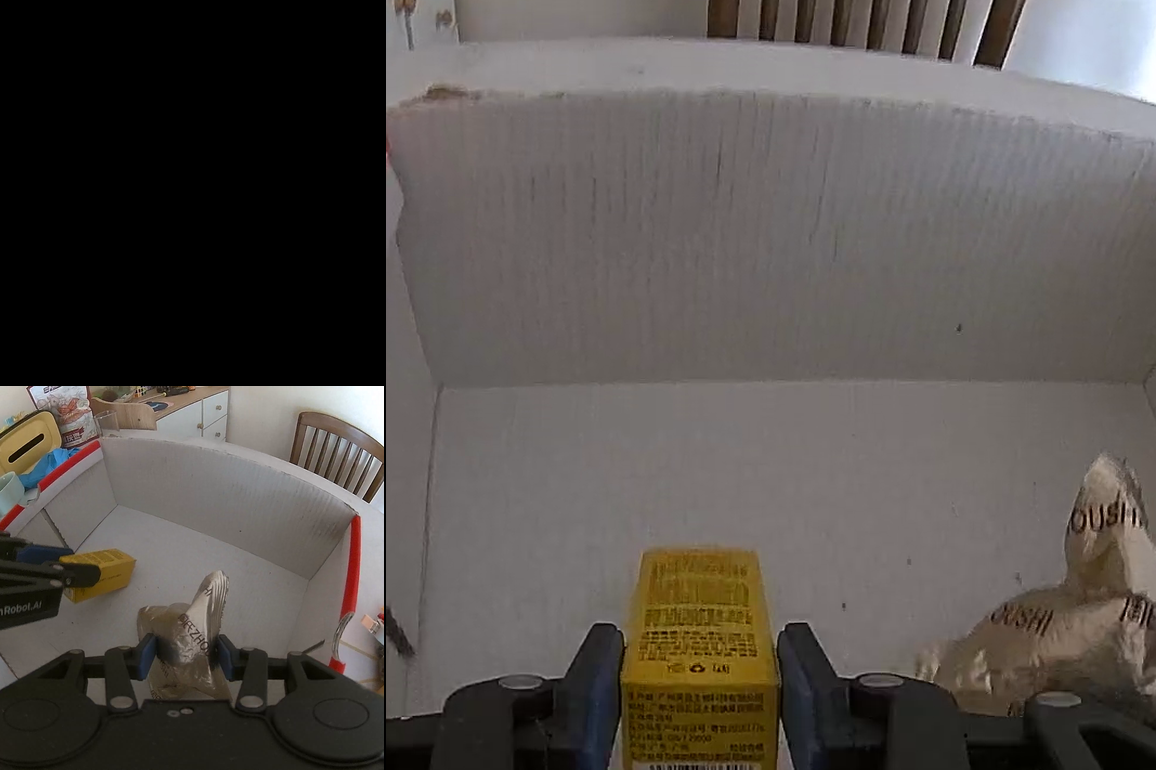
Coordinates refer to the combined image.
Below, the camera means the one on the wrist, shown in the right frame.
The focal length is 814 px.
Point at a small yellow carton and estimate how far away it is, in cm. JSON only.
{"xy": [699, 682], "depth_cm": 12.7}
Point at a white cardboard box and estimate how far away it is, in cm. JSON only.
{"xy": [815, 247], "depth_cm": 23.7}
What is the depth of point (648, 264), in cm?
23.8
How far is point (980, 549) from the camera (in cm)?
24.9
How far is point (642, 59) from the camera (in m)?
0.42
